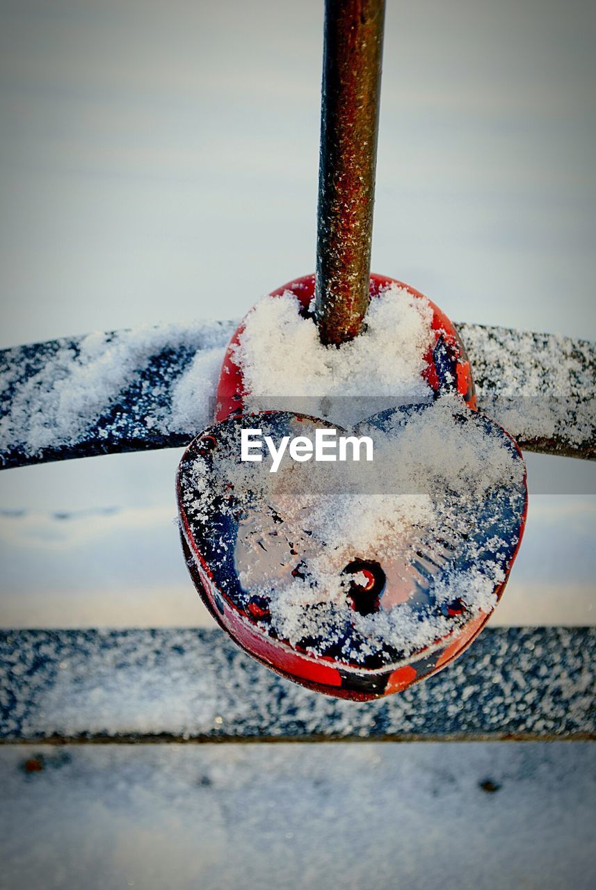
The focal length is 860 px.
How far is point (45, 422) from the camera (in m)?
0.227
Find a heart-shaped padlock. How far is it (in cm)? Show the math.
Pixel: (356, 528)
Edges: (210, 610), (509, 436)
Span in the image = √((509 - 210)² + (610 - 436)²) = 346 px
Actual span ≈ 6.4 cm
Distance from the camera = focal length · actual span / span in the image = 860 · 6.4 / 346 = 15.9 cm
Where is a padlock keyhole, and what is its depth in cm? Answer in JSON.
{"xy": [366, 585], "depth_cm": 15.3}
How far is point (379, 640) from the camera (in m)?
0.148
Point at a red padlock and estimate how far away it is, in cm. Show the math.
Pixel: (363, 571)
Edges: (313, 279), (356, 699)
Span in the image = √((356 - 313)² + (699 - 279)²) = 422 px
Actual span ≈ 7.7 cm
Distance from the camera = focal length · actual span / span in the image = 860 · 7.7 / 422 = 15.7 cm
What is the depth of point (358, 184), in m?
0.160
